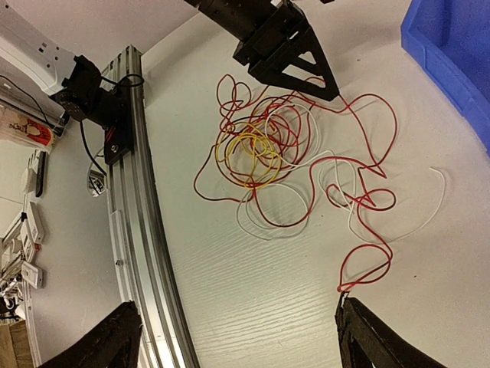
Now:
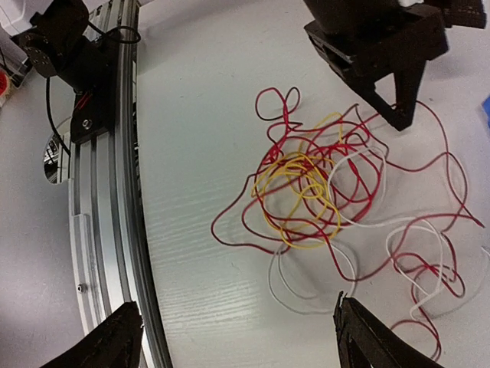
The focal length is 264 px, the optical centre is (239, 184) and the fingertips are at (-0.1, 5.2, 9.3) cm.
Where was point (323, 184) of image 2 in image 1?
[269, 142]
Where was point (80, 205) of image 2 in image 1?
[116, 205]
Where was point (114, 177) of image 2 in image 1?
[136, 180]
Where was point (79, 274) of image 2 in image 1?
[116, 253]
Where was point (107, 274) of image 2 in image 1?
[136, 248]
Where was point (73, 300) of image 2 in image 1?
[114, 276]
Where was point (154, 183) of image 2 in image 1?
[163, 177]
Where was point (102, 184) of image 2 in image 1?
[129, 187]
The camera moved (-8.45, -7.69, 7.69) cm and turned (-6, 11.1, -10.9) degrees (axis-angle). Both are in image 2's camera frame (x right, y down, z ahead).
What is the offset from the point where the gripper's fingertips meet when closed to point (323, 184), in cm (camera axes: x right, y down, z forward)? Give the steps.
Match in image 1: (269, 142)
Lens distortion: small
Corrected for the turn = (269, 142) rotated by (6, -11.1, 10.9) degrees = (228, 115)
Shift in x = 228 - 323 = -95 px
Pixels from centre = 228 - 239 = -11 px
Depth = (focal length × move right - pixels from centre × move ahead) / shift = (264 × (-8.45) - (-11) × 7.69) / (-95) = (-2230.8 - (-84.59)) / (-95) = -2146.21 / (-95) = 22.6 cm
Right of the camera ≈ 7.4 cm
Down from the camera ≈ 0.0 cm
From the fingertips = (right, down, depth) - fingertips = (7.4, 0.0, 22.6) - (-0.1, 5.2, 9.3) = (7.5, -5.2, 13.3) cm
Between the fingers? no
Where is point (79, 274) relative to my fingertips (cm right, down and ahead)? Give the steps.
Match in image 1: (116, 253)
Lens distortion: too large to triangulate
Depth by eye ≈ 24.6 cm
Right of the camera ≈ -18.0 cm
Down from the camera ≈ 10.0 cm
From the fingertips = (right, down, depth) - fingertips = (-18.0, 10.0, 24.6) - (-0.1, 5.2, 9.3) = (-17.9, 4.8, 15.3) cm
Between the fingers? no
